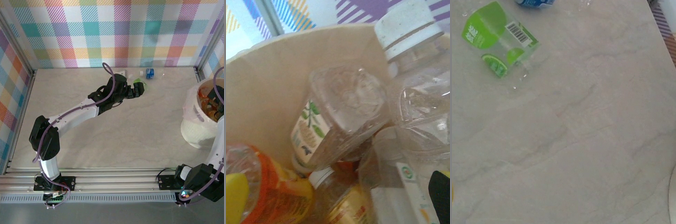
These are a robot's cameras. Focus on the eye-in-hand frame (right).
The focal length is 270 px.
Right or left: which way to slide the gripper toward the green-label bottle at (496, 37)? left
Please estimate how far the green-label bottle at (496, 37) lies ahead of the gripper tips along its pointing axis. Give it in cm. 23.6
